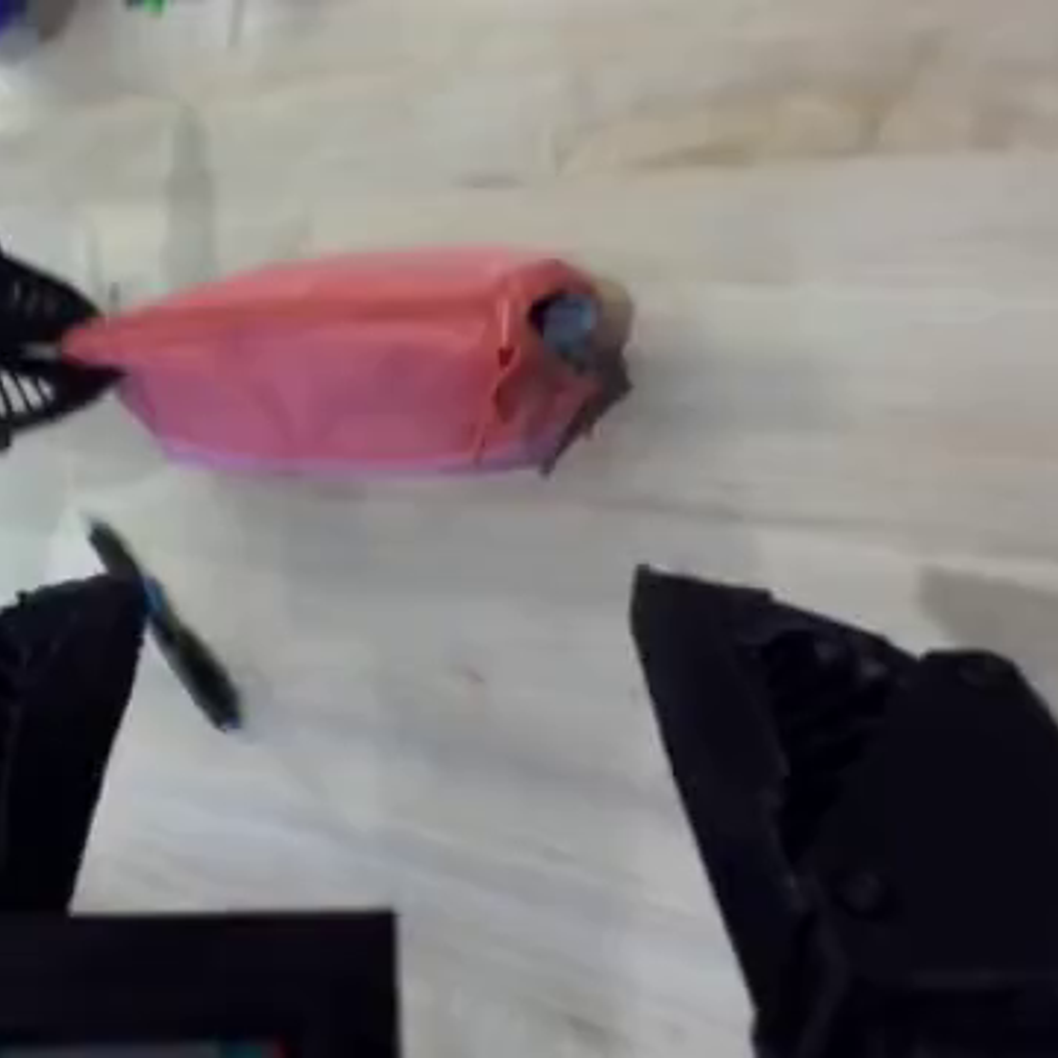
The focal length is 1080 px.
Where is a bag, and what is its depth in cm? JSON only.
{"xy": [421, 362], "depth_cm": 38.8}
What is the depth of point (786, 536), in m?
0.39
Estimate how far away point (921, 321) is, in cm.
37.1
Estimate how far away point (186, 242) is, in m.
0.55
